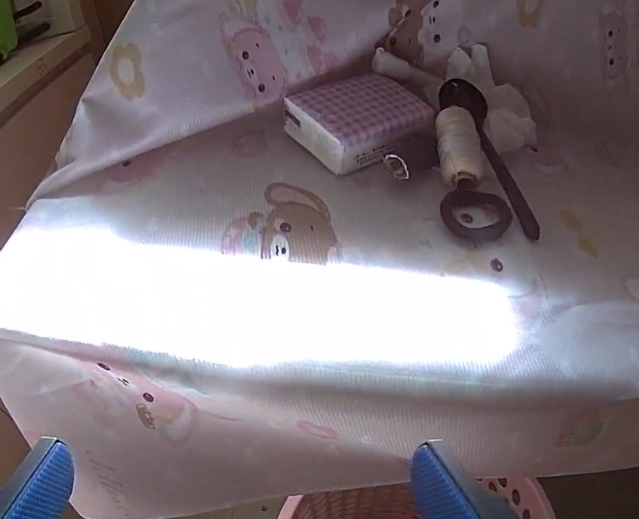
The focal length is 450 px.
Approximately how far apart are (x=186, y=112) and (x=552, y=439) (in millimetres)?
248

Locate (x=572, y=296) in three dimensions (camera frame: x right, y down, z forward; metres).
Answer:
(0.119, 0.013, 0.185)

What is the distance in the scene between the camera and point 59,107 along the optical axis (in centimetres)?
46.2

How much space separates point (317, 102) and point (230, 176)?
0.06 meters

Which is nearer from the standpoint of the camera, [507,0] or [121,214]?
[121,214]

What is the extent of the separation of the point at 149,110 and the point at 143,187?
0.148ft

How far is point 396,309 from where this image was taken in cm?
17.6

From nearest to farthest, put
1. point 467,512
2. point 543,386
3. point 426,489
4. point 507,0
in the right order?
1. point 467,512
2. point 426,489
3. point 543,386
4. point 507,0

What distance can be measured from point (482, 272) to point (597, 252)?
0.264 feet

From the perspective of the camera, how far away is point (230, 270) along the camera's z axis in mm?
189

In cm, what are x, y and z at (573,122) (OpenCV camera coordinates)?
(19.7, -10.8, 29.2)

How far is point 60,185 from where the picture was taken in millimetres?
233

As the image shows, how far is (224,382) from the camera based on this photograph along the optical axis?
16.1 centimetres

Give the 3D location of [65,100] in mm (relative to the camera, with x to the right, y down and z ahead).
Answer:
(-306, -212, 472)

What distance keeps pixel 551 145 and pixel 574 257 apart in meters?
0.12

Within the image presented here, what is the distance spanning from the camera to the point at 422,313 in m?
0.17

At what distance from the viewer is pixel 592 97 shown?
0.907 feet

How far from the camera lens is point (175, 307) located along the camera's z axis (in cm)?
17.3

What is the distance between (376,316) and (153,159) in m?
0.17

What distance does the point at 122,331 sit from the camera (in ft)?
0.54

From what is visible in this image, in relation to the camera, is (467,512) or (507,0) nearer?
(467,512)

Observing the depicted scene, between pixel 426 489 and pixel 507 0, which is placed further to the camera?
pixel 507 0

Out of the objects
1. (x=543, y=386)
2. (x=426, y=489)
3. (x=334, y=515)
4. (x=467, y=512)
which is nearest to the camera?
(x=467, y=512)
